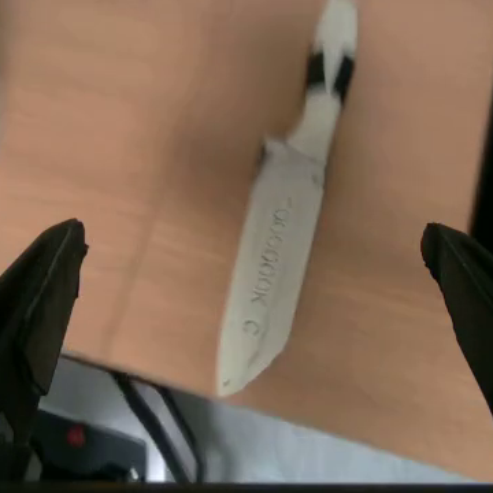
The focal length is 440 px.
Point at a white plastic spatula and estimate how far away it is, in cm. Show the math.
Position in the image: (288, 186)
Edges: (252, 190), (320, 206)
Apparent size = sqrt((320 - 252)^2 + (206 - 190)^2) = 70 px
Physical size ≈ 4.8 cm
Distance from the camera = focal length * physical size / apparent size = 440 * 4.8 / 70 = 30.2 cm
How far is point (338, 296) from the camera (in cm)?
29.5
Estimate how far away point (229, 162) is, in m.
0.319
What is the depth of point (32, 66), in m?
0.339
